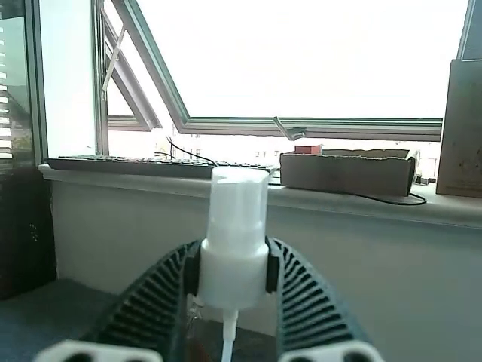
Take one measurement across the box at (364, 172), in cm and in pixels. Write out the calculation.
Physical size ≈ 18.4 cm
Edge pixels: (280, 172), (414, 172)
Size in the image = 414 − 280 = 134 px
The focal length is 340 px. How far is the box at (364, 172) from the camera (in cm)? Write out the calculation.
Distance = focal length × physical size ÷ size in the image = 340 × 18.4 ÷ 134 = 46.7 cm
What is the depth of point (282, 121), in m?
1.047
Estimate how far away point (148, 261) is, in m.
0.682
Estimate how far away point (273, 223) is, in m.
0.560
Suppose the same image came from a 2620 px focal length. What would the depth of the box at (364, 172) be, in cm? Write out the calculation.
Distance = focal length × physical size ÷ size in the image = 2620 × 18.4 ÷ 134 = 359.8 cm
